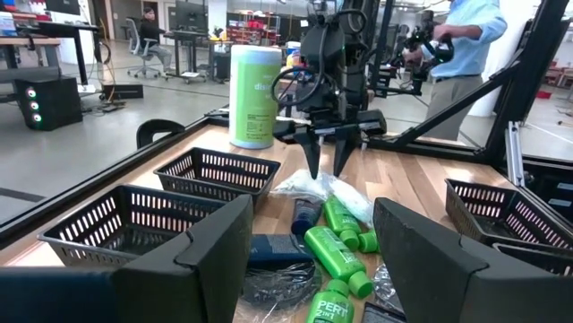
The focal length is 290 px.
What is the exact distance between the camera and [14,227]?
0.330 m

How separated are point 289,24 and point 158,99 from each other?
2.191 m

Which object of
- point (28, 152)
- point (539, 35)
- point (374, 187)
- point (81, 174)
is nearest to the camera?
point (374, 187)

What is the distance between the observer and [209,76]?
5012mm

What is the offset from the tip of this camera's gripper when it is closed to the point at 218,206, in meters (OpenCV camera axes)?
(-0.092, 0.031, 0.235)

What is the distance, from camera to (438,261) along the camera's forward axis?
0.067 meters

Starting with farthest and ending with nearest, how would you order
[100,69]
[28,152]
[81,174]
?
1. [100,69]
2. [28,152]
3. [81,174]

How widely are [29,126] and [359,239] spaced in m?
3.816

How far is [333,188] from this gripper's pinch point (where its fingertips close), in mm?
339

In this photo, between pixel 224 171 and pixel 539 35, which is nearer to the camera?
pixel 224 171

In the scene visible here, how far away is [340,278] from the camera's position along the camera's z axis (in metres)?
0.302

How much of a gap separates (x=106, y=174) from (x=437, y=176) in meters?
0.631

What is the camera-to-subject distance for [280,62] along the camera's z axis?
62.5 cm

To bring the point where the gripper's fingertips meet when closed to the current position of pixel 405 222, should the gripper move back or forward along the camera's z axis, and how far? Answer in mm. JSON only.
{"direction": "back", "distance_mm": 27}

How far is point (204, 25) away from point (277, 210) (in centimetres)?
467.9

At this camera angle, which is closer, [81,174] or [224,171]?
[224,171]

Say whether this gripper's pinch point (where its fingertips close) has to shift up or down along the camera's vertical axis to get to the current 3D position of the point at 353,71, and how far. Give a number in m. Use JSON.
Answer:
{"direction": "up", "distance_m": 0.233}

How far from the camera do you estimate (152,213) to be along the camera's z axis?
14.15 inches

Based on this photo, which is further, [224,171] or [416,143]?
[416,143]

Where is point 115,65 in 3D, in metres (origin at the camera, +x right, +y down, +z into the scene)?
(-2.690, -1.540, 4.463)

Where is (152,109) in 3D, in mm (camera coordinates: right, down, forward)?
(-1833, -747, 3904)

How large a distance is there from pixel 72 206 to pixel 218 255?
1.435ft

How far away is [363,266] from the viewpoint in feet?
1.032

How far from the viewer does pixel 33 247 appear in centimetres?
32.5

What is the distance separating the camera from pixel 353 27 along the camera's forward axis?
48.6 cm

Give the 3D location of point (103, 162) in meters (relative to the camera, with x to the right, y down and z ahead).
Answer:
(-1.561, -0.013, 2.431)

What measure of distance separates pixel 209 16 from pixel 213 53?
568 mm
